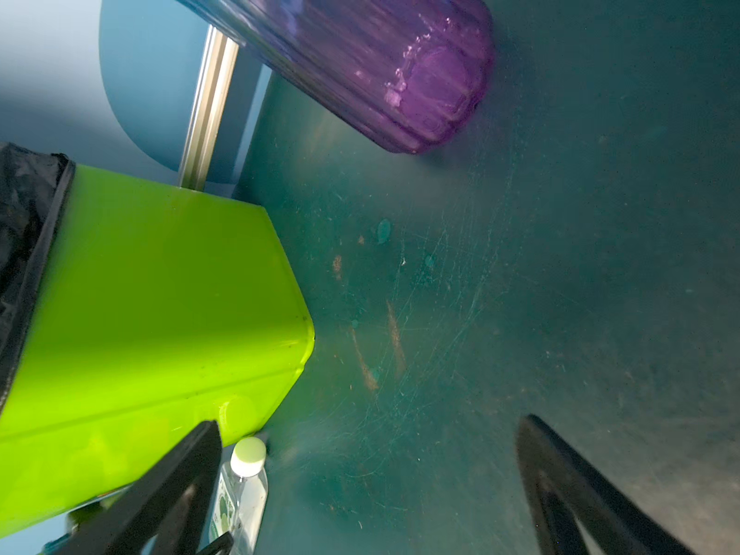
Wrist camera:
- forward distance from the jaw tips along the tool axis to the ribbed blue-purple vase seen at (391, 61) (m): 0.13
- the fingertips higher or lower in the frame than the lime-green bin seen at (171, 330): lower
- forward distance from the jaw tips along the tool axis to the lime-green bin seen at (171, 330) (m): 0.14
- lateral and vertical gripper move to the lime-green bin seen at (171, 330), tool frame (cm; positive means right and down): (-15, 7)
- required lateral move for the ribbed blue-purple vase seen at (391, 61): right
